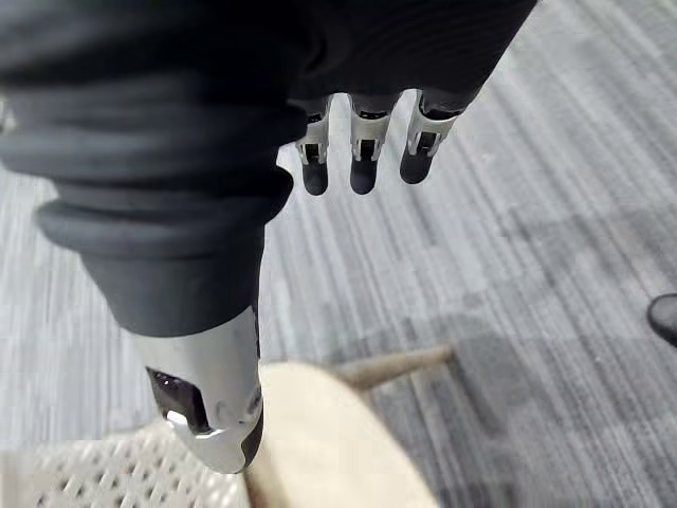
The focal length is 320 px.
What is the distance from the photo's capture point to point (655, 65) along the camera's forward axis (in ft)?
1.594

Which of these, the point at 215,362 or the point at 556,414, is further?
the point at 556,414

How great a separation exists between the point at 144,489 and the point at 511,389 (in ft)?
1.645

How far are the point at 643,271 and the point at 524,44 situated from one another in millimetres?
455

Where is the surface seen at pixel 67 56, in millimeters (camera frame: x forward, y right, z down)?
(35, -29, -23)

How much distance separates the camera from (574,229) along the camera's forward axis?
49.9 centimetres

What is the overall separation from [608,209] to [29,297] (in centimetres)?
171.1

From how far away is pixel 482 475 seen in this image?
19.14 inches

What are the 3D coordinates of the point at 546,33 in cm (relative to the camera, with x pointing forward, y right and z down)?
(58.4, 39.7, -42.4)

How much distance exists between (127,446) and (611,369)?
568 millimetres

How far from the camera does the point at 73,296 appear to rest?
1074mm

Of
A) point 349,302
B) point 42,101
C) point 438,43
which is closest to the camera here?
point 42,101

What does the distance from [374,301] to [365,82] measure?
58.9 cm

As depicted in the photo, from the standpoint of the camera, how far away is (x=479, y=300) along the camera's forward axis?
0.545 m

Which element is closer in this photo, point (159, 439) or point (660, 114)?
point (159, 439)

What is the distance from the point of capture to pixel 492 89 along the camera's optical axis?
2.013 ft

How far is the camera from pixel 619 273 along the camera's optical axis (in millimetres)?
460

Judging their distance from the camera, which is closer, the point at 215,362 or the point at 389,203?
the point at 215,362

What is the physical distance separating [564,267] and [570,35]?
1.373ft

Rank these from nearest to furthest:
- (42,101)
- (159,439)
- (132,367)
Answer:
(42,101) < (159,439) < (132,367)

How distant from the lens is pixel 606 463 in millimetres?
420

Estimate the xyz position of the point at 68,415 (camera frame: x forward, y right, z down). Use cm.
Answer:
(96.2, -78.6, 45.3)

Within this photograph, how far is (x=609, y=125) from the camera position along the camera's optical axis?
0.503 metres
